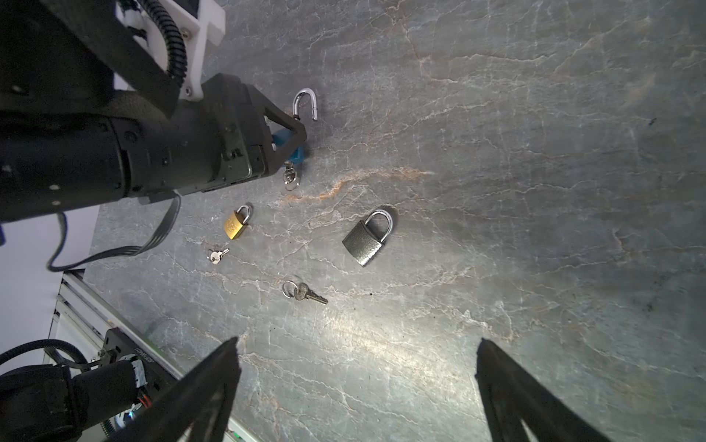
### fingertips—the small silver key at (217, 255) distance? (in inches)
11.5 inches

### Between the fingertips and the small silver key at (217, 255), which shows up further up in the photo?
the small silver key at (217, 255)

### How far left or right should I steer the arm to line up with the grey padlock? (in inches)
right by 0.3 inches

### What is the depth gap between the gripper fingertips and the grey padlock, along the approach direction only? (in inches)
5.2 inches

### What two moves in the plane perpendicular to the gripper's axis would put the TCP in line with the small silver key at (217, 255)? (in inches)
left by 7.1 inches; down by 4.1 inches

